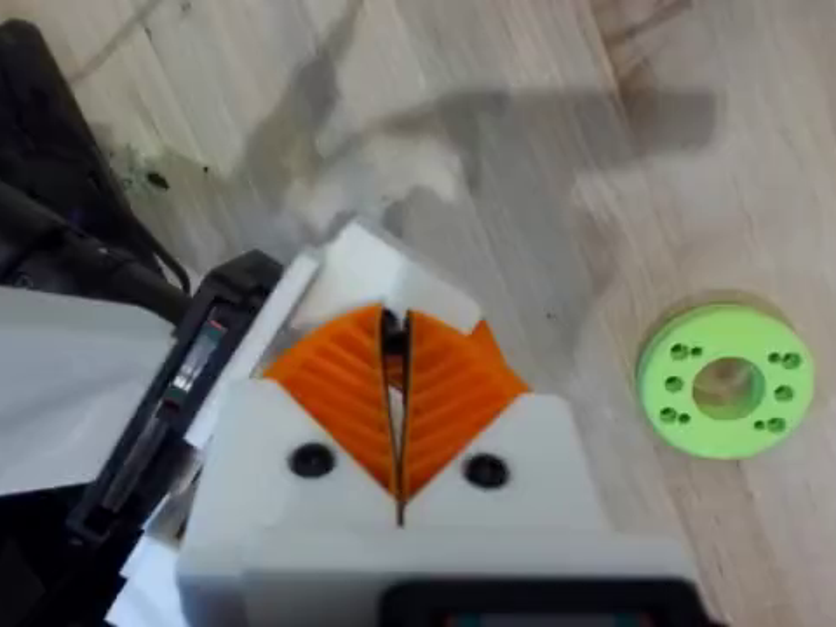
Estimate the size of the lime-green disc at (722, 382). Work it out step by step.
Real span ≈ 9.1 cm
Endpoints: (638, 382), (812, 382)
Span in pixels = 812 - 638 = 174 px
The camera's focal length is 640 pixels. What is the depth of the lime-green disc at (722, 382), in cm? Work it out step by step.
Distance = focal length · real span / span in pixels = 640 · 9.1 / 174 = 33.5 cm
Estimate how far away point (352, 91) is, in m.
0.358
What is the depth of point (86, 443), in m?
0.190
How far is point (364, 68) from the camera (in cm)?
35.4
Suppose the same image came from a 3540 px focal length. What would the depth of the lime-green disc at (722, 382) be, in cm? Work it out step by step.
Distance = focal length · real span / span in pixels = 3540 · 9.1 / 174 = 185.1 cm
